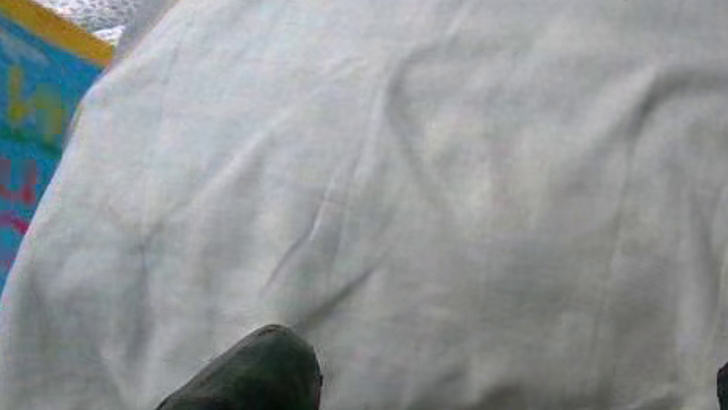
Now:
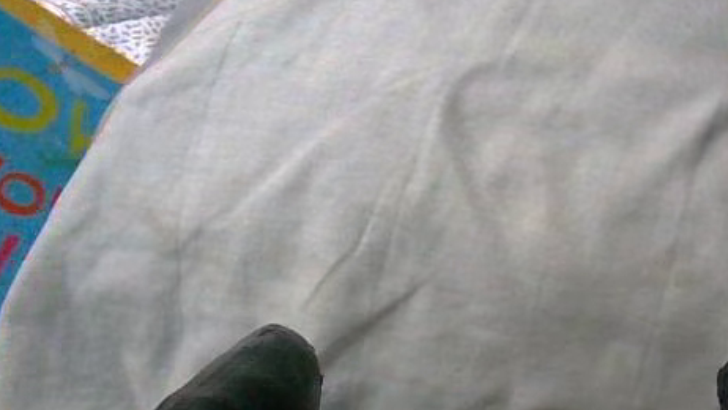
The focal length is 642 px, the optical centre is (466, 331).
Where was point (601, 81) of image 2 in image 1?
[540, 58]
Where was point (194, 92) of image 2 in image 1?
[149, 90]
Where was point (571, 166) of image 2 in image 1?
[514, 142]
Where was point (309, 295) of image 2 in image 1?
[267, 282]
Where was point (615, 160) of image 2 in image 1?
[556, 134]
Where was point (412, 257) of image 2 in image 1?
[364, 239]
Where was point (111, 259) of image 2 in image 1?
[77, 256]
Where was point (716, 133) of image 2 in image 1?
[655, 103]
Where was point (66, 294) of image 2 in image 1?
[37, 293]
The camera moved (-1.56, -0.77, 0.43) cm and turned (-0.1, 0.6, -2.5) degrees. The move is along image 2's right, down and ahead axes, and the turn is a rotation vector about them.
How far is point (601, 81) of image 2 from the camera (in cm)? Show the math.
Same point in image 1: (540, 58)
Lens distortion: small
Corrected for the turn = (540, 58) rotated by (0.1, -0.6, 2.5) degrees = (545, 60)
Disparity in x = 545 − 601 = -56 px
Pixels from centre = 545 − 466 = 79 px
Depth = (focal length × move right − pixels from centre × move ahead) / disparity = (642 × (-1.56) − 79 × 0.43) / (-56) = (-1001.52 − 33.97) / (-56) = -1035.49 / (-56) = 18.5 cm
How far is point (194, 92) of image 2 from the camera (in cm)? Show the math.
Same point in image 1: (149, 90)
Lens distortion: small
Corrected for the turn = (149, 90) rotated by (0.1, -0.6, 2.5) degrees = (151, 74)
Disparity in x = 151 − 194 = -43 px
Pixels from centre = 151 − 466 = -315 px
Depth = (focal length × move right − pixels from centre × move ahead) / disparity = (642 × (-1.56) − (-315) × 0.43) / (-43) = (-1001.52 − (-135.45)) / (-43) = -866.07 / (-43) = 20.1 cm
